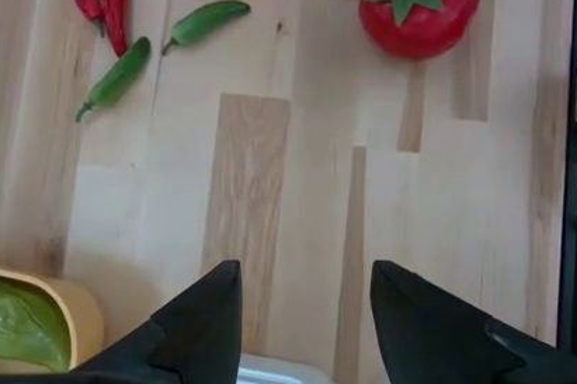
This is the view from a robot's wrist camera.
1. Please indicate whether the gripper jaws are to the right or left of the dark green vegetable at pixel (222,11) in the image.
right
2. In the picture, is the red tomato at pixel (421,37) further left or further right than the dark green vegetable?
right
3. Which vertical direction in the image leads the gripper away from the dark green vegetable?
down
